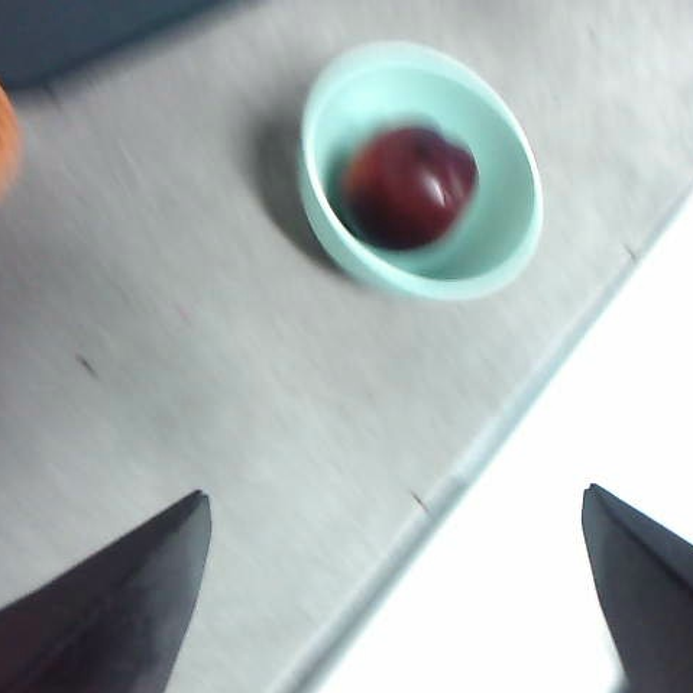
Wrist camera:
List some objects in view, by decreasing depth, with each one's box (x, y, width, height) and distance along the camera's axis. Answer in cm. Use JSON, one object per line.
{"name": "mint green bowl", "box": [298, 42, 245, 257], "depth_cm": 31.6}
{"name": "dark red apple", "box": [343, 127, 134, 122], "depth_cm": 28.9}

